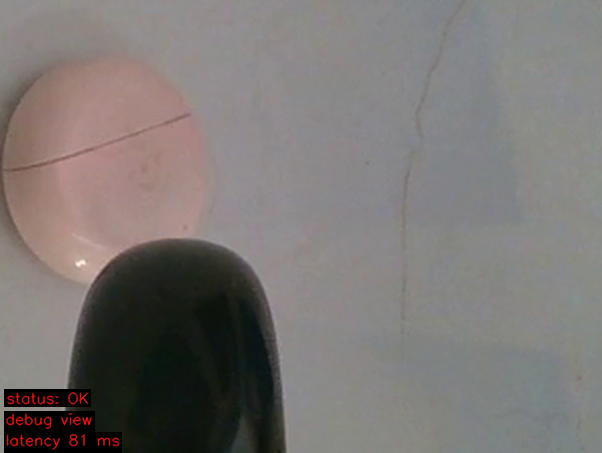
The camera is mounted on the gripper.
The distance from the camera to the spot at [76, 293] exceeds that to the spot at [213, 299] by 100 mm.
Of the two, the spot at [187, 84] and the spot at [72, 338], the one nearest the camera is the spot at [72, 338].
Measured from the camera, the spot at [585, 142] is 432 mm away.
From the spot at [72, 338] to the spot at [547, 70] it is 296 mm.
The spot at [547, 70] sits 393 mm from the camera.
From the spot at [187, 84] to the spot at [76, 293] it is 63 mm.
